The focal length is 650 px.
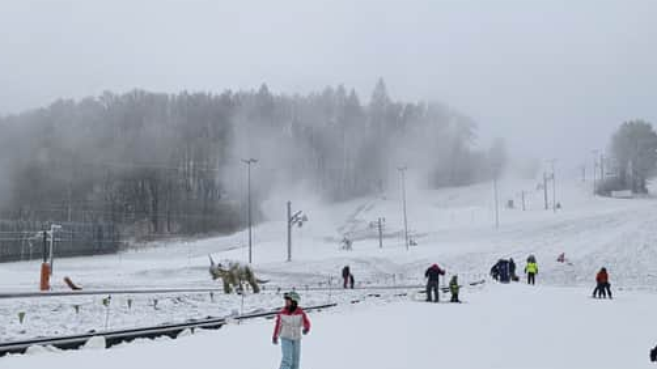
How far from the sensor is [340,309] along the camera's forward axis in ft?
83.7

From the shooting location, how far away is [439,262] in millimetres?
58061

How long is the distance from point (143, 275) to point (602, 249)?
39.6 m

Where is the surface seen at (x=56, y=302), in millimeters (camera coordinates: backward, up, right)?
(-25951, -4732, -10767)

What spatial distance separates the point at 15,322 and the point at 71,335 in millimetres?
5215

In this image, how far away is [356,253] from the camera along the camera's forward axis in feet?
217

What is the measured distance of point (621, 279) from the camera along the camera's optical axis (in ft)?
154

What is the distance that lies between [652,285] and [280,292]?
82.7 ft

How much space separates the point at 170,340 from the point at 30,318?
323 inches

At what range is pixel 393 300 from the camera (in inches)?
1172

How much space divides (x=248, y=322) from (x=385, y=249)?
5012 cm

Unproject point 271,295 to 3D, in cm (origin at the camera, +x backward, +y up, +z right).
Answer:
(-3410, -587, -300)

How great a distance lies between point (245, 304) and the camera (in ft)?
95.7

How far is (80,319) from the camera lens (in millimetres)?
22288

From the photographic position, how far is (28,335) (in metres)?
18.9

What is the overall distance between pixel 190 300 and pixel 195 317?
5483mm

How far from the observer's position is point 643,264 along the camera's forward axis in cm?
5059
